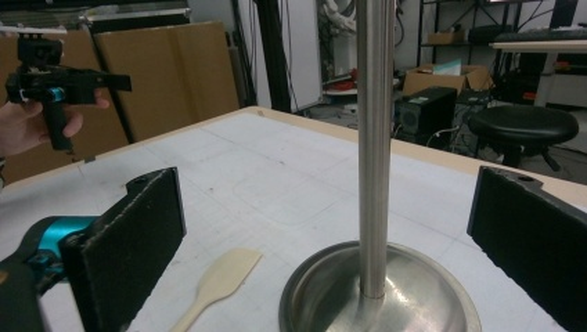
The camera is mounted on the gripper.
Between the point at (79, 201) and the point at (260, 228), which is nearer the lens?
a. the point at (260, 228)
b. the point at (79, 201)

a.

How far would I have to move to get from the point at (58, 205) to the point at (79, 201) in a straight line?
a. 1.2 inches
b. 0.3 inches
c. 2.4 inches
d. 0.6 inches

a.

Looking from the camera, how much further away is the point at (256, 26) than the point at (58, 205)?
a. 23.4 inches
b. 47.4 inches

b.

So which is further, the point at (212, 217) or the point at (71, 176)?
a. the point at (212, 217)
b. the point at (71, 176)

b.

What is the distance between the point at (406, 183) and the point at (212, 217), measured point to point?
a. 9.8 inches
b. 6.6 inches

a.

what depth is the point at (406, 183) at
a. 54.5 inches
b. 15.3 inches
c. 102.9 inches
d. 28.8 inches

b.

